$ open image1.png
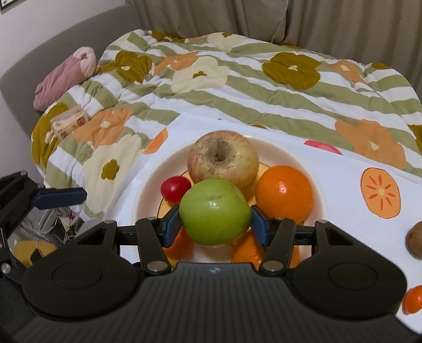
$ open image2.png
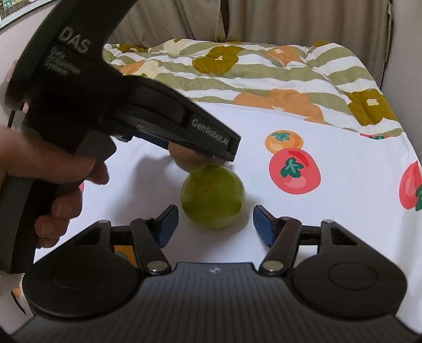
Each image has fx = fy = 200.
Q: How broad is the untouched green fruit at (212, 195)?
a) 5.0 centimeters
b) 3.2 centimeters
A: a)
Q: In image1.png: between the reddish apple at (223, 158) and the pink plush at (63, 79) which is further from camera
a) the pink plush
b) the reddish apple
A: a)
